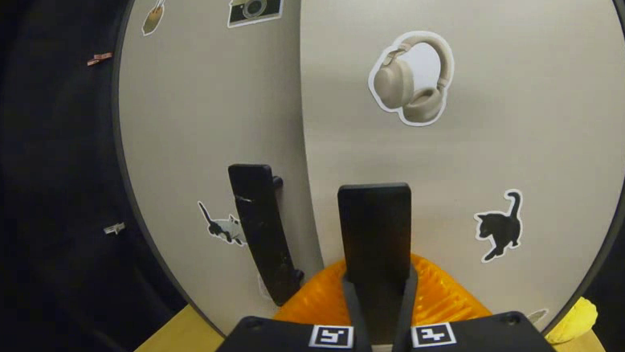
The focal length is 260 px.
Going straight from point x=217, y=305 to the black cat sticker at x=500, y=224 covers 16 inches.
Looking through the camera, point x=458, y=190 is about 5 inches away.
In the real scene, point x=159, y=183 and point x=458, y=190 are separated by 12 inches, point to point.
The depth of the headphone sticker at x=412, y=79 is 4 inches.
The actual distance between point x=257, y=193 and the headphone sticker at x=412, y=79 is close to 5 inches.
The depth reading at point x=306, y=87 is 5 inches.
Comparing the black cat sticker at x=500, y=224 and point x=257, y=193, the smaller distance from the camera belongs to the black cat sticker at x=500, y=224.
